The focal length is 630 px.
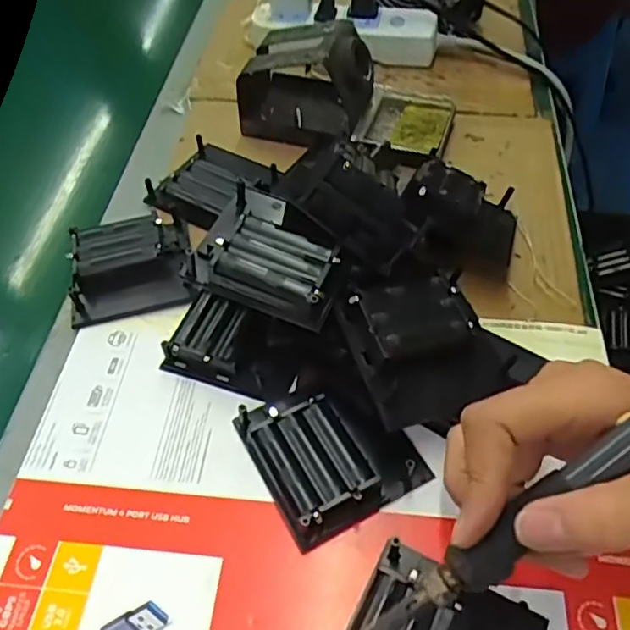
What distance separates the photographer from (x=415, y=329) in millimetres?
321

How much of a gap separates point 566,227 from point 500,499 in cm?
27.0

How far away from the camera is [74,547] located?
30.7cm

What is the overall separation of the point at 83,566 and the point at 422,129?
1.232 feet

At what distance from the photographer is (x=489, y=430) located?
22.4 cm

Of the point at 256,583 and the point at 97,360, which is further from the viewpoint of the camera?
the point at 97,360

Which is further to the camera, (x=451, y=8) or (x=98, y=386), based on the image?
(x=451, y=8)

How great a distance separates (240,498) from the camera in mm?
320

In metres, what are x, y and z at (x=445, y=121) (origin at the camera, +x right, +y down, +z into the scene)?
(0.102, -0.151, 0.489)

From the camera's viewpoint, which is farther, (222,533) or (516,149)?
(516,149)

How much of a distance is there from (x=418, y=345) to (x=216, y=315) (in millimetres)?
119

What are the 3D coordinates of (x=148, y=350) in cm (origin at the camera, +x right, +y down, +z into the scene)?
(-10.1, 2.2, 37.8)

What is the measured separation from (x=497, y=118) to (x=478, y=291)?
19.6 cm

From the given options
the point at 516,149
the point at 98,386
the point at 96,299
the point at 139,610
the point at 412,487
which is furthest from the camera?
the point at 516,149

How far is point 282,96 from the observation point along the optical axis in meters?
0.525

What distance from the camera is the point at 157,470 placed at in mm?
332

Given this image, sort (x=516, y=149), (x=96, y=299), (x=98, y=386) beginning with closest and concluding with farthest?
1. (x=98, y=386)
2. (x=96, y=299)
3. (x=516, y=149)

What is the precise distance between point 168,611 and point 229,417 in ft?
0.333

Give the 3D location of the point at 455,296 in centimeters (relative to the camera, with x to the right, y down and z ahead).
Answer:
(7.5, -1.0, 33.5)

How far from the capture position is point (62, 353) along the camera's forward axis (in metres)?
0.377

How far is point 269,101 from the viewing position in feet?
1.730

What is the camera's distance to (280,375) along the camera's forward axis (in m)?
0.365

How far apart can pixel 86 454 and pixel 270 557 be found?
115mm
